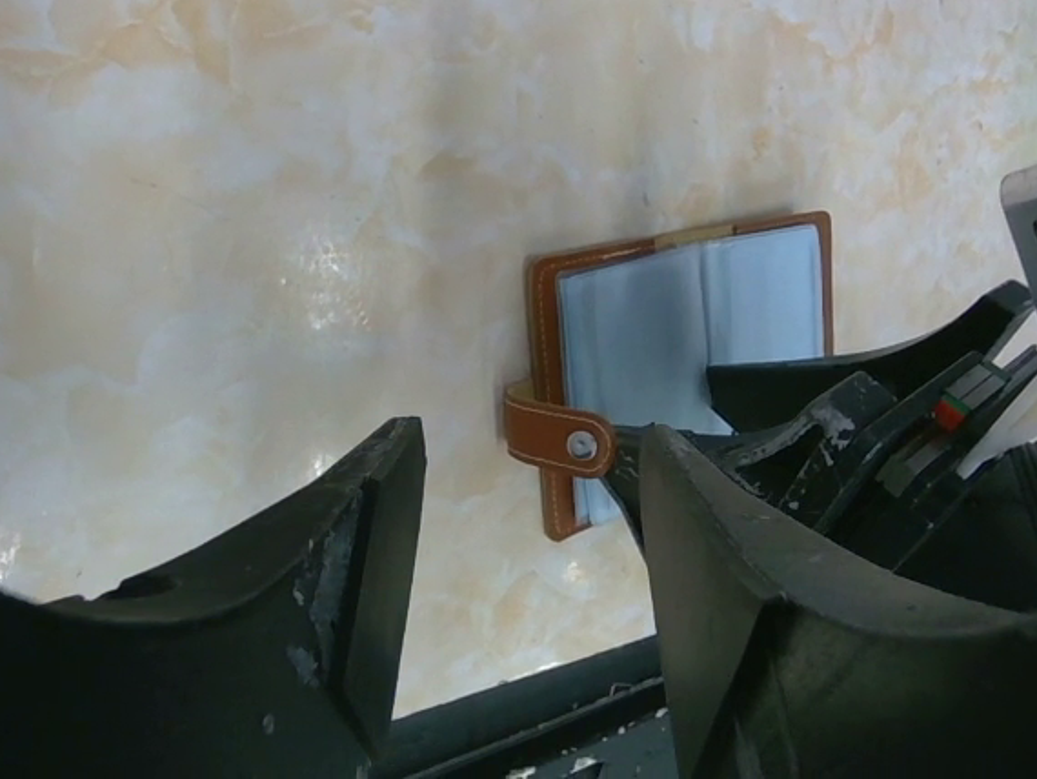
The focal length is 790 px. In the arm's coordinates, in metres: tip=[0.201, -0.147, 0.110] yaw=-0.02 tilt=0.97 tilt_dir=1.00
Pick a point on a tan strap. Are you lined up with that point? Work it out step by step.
Tan strap: pixel (559, 437)
Where the gripper would land if lowered straight down: (319, 384)
Error right in the picture ≈ 0.069 m
Error up in the picture ≈ -0.020 m
Picture right, in the arm's axes = (cos(yaw), sin(yaw)) = (cos(-0.02), sin(-0.02)) = (1.000, -0.020)
Picture up, in the arm's axes = (-sin(yaw), cos(yaw)) = (0.020, 1.000)
Move = error right * picture right + error up * picture up = 0.069 * (1.000, -0.020) + (-0.020) * (0.020, 1.000) = (0.069, -0.021) m
New position = tip + move = (0.201, -0.147) + (0.069, -0.021) = (0.270, -0.168) m
Length of the move = sqrt(0.069^2 + (-0.021)^2) = 0.072 m
Lined up (within 0.02 m)? 0.072 >= 0.02, so no
